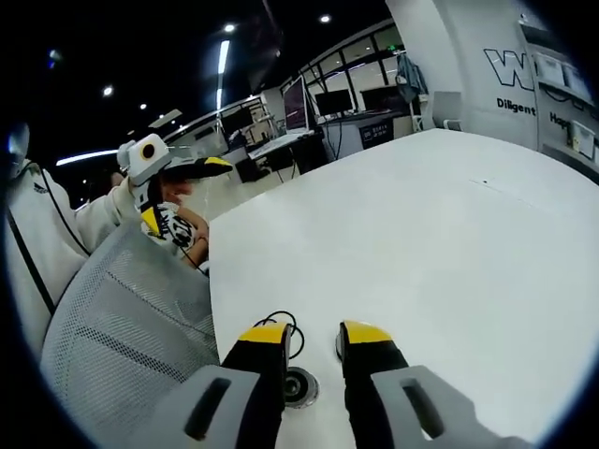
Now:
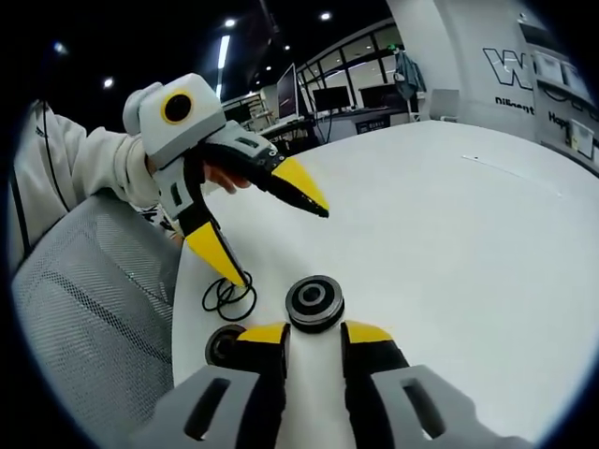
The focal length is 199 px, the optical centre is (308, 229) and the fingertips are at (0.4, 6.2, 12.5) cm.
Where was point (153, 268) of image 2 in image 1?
[184, 300]
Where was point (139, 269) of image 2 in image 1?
[172, 304]
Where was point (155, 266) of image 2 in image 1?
[186, 297]
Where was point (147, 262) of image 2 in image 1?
[178, 295]
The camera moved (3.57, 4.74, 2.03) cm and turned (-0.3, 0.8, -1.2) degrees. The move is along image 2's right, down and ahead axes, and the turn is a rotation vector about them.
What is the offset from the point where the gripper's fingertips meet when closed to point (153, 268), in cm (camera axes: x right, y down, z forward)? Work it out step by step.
Same point in image 1: (184, 300)
Lens distortion: too large to triangulate
Depth ~ 22.3 cm
Right of the camera ~ -22.9 cm
Down from the camera ~ 5.8 cm
From the fingertips = (right, down, depth) - fingertips = (-22.9, 5.8, 22.3) - (0.4, 6.2, 12.5) = (-23.3, -0.4, 9.8) cm
Would closing now pinch that exact spot? no
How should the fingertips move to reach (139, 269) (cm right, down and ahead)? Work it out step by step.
Same point in image 1: (172, 304)
Lens distortion: too large to triangulate
Depth ~ 19.7 cm
Right of the camera ~ -23.3 cm
Down from the camera ~ 5.5 cm
From the fingertips = (right, down, depth) - fingertips = (-23.3, 5.5, 19.7) - (0.4, 6.2, 12.5) = (-23.7, -0.7, 7.2) cm
Would closing now pinch that exact spot? no
